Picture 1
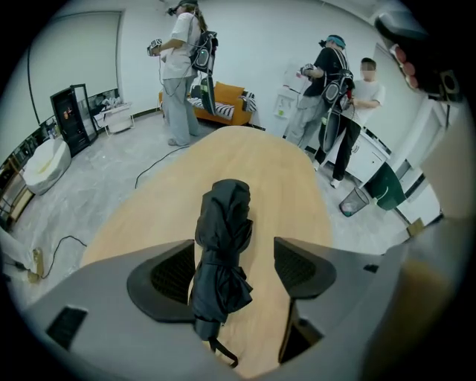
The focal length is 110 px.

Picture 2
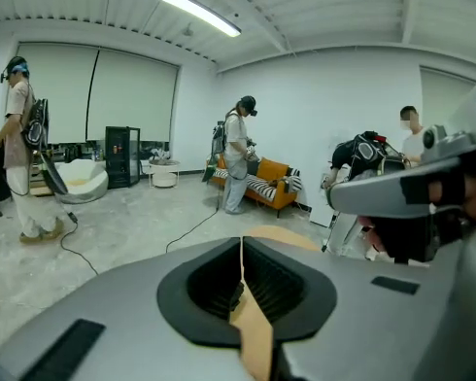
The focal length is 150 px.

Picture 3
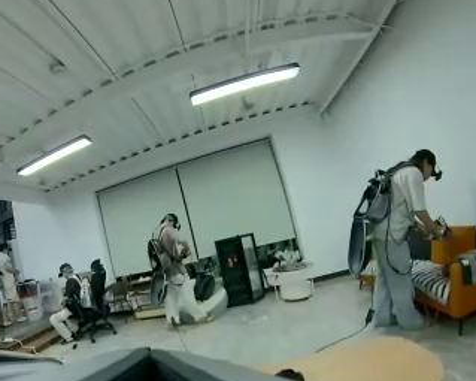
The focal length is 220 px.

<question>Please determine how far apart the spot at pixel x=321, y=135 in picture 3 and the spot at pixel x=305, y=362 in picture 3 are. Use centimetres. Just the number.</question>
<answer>360.0</answer>
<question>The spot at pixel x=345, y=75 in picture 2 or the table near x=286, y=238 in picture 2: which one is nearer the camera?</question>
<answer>table near x=286, y=238 in picture 2</answer>
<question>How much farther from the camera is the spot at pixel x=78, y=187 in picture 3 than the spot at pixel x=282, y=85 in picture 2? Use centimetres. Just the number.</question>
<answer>155.7</answer>
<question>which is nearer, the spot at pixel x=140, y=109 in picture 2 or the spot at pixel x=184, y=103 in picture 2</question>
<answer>spot at pixel x=140, y=109 in picture 2</answer>
